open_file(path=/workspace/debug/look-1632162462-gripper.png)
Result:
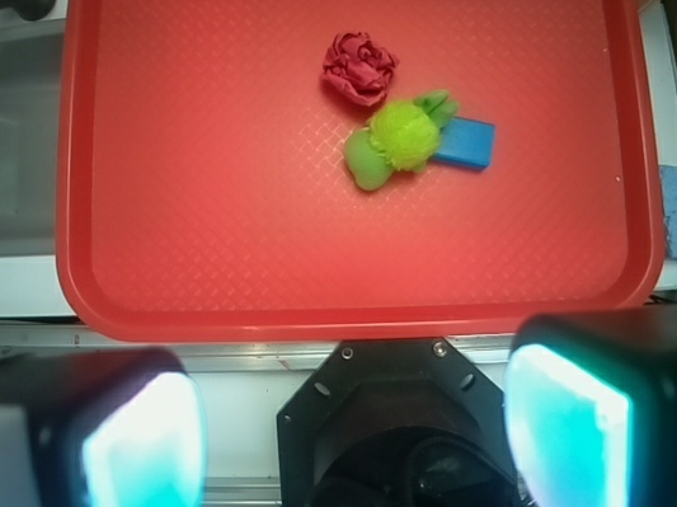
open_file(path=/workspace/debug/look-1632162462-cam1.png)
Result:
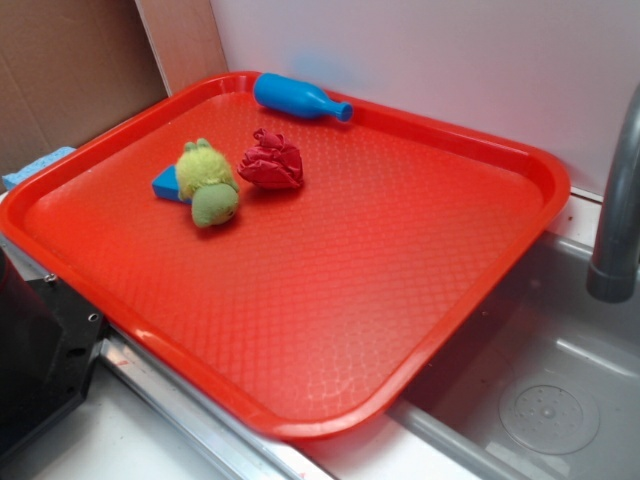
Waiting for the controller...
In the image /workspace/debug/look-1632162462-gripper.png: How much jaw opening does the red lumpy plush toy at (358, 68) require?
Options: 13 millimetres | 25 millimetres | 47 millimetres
47 millimetres
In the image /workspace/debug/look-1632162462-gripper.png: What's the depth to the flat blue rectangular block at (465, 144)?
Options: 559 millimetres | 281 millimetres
281 millimetres
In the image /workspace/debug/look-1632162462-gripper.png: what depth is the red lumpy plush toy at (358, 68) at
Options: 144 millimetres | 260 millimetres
260 millimetres
